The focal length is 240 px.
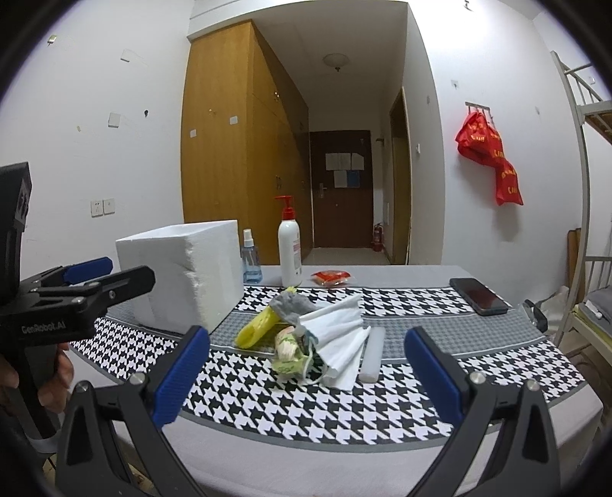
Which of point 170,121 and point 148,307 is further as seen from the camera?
point 170,121

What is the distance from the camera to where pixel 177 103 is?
52.49 inches

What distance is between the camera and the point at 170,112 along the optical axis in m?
1.29

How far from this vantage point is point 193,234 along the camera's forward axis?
29.5cm

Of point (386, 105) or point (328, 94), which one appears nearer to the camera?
point (386, 105)

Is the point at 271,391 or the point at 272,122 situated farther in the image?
the point at 272,122

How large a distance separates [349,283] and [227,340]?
0.30 meters

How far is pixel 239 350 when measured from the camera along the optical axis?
300 mm

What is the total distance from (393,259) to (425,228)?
1.33 m

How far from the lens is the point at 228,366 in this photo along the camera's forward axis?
26.6cm

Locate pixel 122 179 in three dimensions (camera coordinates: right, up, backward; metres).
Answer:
(-1.092, 0.479, -1.009)

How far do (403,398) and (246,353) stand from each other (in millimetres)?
206

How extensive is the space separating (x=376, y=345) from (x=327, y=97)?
4.01 m

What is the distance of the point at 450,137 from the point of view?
1071 millimetres

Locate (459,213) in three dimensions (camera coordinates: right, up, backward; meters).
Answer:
(0.926, 0.283, -1.184)

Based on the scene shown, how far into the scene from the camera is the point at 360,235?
3943 mm

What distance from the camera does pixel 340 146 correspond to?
141.53 inches
